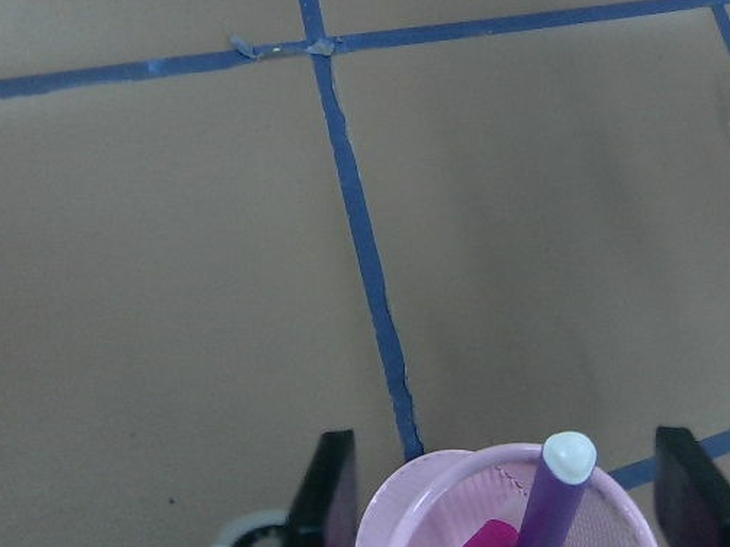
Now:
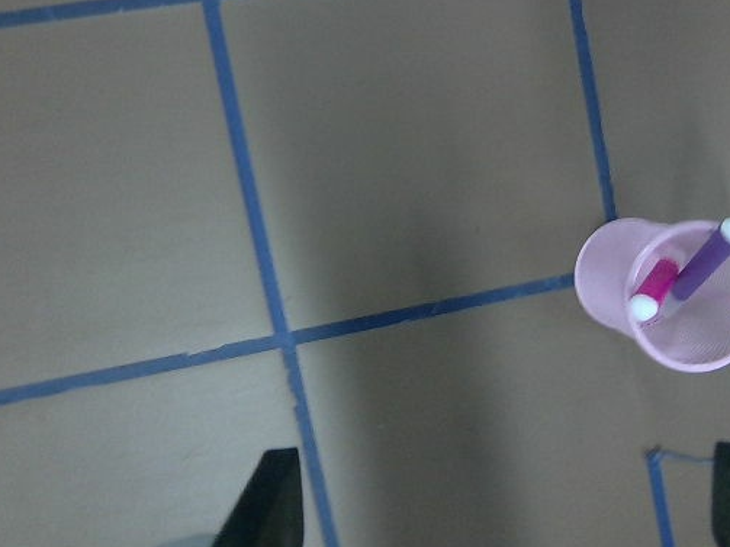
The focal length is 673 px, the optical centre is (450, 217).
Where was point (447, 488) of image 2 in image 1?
out of view
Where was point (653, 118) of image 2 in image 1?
[468, 277]
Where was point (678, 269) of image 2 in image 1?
[514, 531]
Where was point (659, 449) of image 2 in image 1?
out of view
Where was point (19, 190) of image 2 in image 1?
out of view
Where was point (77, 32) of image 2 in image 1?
out of view
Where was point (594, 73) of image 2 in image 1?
[369, 216]
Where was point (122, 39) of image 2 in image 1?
out of view
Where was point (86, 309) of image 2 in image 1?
out of view
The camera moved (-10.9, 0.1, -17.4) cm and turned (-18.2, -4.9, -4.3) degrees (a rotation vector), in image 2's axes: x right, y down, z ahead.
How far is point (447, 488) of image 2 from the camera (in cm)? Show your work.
Same point in image 1: out of view, so can't triangulate
Estimated depth ≈ 47.4 cm
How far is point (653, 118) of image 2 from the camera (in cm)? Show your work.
Same point in image 1: (468, 277)
Lens distortion: small
Corrected for the turn = (468, 277) rotated by (18.2, 4.9, 4.3) degrees = (531, 64)
Disparity in x = 531 - 653 = -122 px
Pixels from centre = 531 - 450 = 81 px
Depth = (focal length · move right - pixels from centre · move ahead) / disparity = (673 · (-10.9) - 81 · (-17.4)) / (-122) = (-7335.7 - (-1409.4)) / (-122) = -5926.3 / (-122) = 48.6 cm
